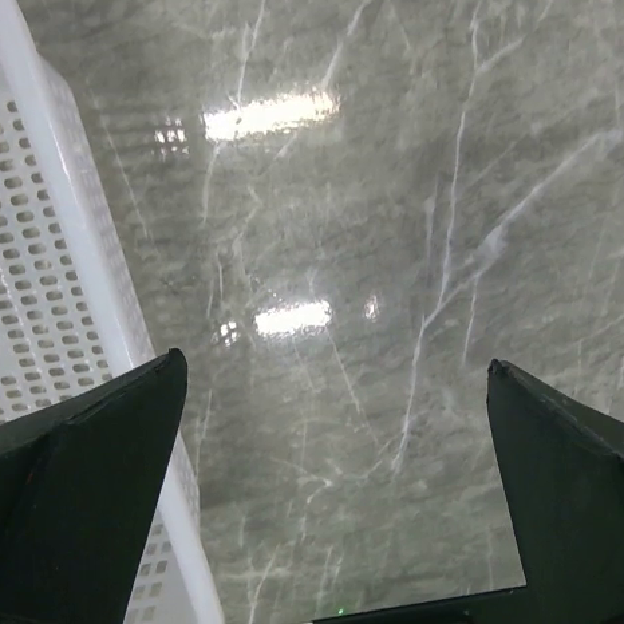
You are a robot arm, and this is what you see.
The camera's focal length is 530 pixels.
How far to go forward till I'm level with the basket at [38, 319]? Tell me briefly. -> The basket is 11.0 cm ahead.
Whether the basket is to the gripper's right. (Y/N) -> N.
